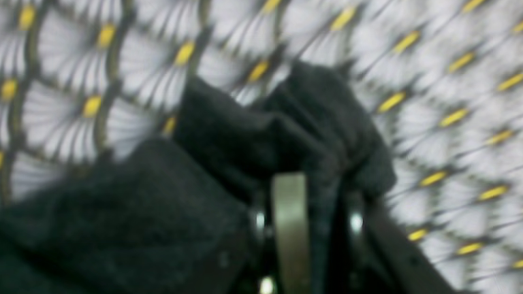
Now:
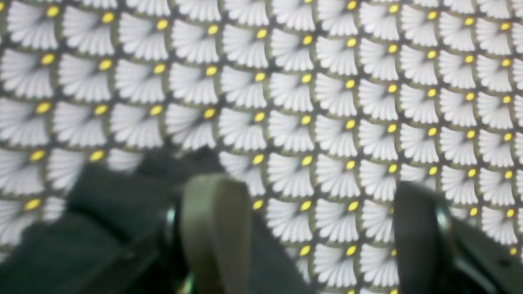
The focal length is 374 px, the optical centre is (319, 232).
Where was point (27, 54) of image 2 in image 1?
out of view
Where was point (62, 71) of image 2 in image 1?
out of view
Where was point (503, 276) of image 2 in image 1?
on the gripper
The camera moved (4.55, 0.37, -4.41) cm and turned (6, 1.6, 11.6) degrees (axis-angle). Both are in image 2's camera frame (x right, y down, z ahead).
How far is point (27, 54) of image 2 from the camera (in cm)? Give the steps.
In image 1: out of view, so can't triangulate
Estimated depth ~ 19.4 cm
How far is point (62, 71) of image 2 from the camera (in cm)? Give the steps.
In image 1: out of view, so can't triangulate
Estimated depth ~ 19.7 cm
